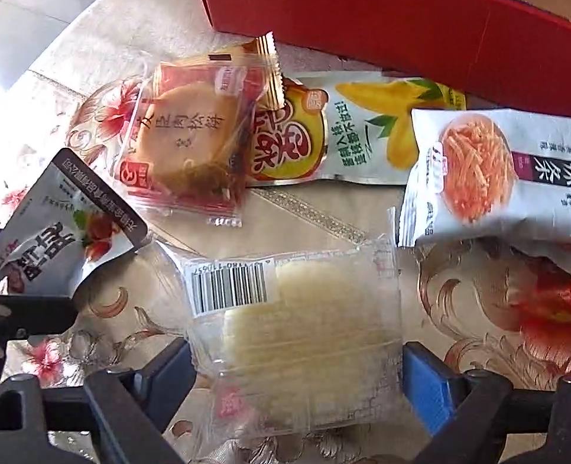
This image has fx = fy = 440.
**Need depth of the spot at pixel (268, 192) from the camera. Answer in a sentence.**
Seen from the camera, the spot at pixel (268, 192) lies at a depth of 8.3 inches.

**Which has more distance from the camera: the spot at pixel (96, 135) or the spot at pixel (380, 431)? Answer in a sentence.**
For the spot at pixel (380, 431) versus the spot at pixel (96, 135), the deeper object is the spot at pixel (96, 135).

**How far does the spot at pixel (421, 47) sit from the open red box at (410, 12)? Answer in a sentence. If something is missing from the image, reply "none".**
The estimated distance from the spot at pixel (421, 47) to the open red box at (410, 12) is 0.9 inches.

